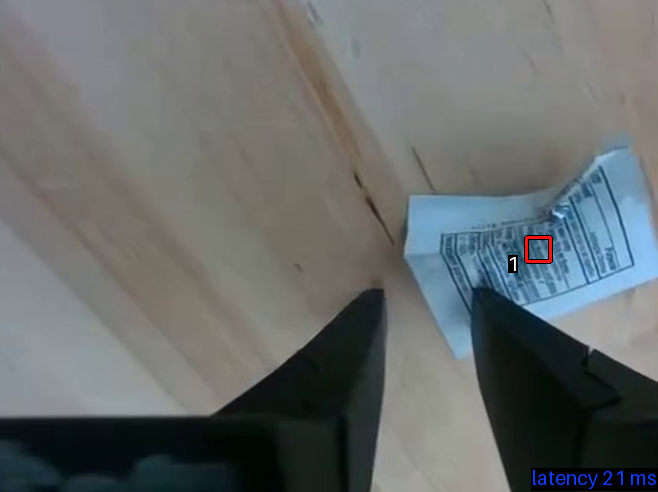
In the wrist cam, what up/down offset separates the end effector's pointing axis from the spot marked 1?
up by 1.9 centimeters

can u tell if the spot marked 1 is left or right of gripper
right

